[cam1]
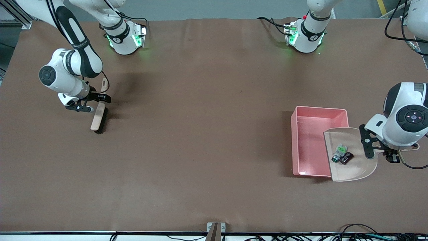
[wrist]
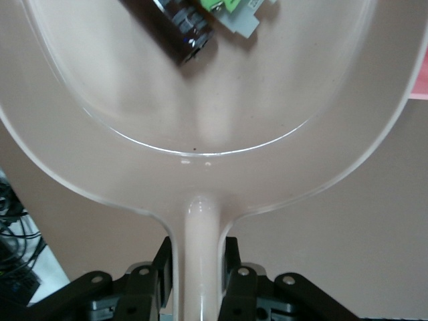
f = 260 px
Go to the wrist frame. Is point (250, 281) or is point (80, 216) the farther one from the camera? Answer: point (80, 216)
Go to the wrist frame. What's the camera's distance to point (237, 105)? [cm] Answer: 17.6
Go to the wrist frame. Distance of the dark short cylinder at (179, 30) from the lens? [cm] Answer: 15.4
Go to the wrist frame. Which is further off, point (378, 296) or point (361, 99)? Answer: point (378, 296)
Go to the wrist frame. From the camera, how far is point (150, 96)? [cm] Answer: 17.5
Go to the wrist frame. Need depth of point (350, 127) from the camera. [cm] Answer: 14.5
